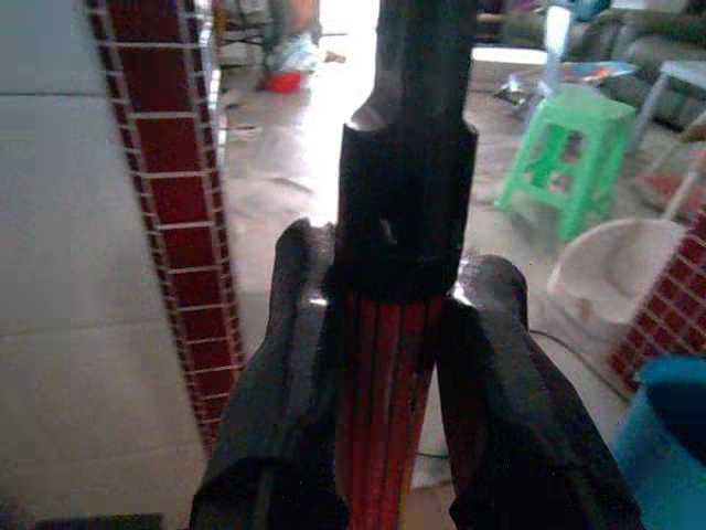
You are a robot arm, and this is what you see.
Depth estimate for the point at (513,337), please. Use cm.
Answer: 7.0 cm
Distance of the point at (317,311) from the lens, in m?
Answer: 0.073 m
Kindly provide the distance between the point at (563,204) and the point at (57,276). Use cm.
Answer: 140.6 cm
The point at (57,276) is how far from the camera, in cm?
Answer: 40.8 cm
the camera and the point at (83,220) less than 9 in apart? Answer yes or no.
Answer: no
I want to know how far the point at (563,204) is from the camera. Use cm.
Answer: 144.1 cm
